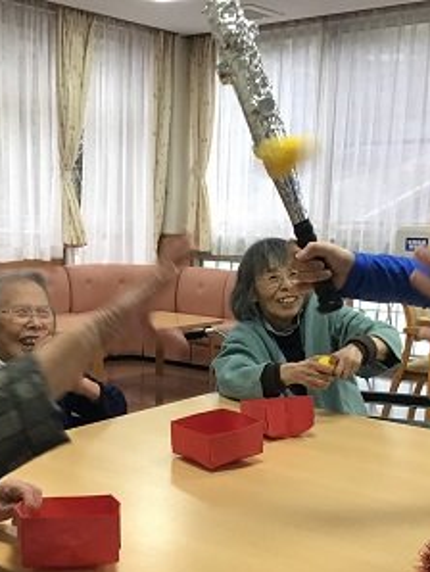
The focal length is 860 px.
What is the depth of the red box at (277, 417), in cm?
214.1
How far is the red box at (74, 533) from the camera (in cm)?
142.8
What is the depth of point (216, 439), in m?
1.892
